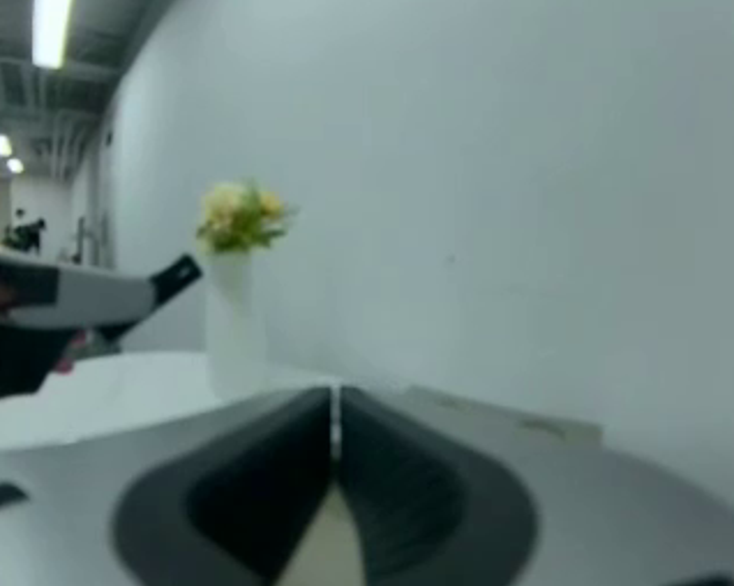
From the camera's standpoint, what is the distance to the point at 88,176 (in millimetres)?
3365

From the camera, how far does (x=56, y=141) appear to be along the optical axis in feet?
11.233

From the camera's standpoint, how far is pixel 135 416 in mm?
445

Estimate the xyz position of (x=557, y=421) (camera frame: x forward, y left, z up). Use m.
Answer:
(0.383, -0.218, -0.153)

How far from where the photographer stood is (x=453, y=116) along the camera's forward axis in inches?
17.80

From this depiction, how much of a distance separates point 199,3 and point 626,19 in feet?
4.901

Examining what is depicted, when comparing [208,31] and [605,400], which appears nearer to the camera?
[605,400]

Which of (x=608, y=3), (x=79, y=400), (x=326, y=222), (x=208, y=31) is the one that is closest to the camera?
(x=608, y=3)

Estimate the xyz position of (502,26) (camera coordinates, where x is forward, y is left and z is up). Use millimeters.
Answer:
(374, -195, 351)

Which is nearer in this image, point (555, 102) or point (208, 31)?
point (555, 102)

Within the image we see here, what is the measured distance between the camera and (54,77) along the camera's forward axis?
219.3 cm

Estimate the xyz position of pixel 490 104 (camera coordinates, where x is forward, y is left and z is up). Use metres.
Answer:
(0.413, -0.172, 0.246)

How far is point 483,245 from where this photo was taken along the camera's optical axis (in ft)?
1.513

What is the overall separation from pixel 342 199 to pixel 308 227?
0.112 m

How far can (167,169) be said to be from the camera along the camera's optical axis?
4.228 ft

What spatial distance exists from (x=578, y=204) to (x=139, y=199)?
202.6cm

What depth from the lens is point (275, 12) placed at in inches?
26.82

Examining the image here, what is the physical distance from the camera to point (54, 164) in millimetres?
3703

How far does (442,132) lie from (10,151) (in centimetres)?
605.2

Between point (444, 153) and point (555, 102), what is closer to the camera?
point (555, 102)

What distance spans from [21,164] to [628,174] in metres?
6.324

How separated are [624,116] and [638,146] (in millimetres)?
38

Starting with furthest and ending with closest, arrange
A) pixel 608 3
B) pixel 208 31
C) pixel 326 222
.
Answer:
pixel 208 31, pixel 326 222, pixel 608 3
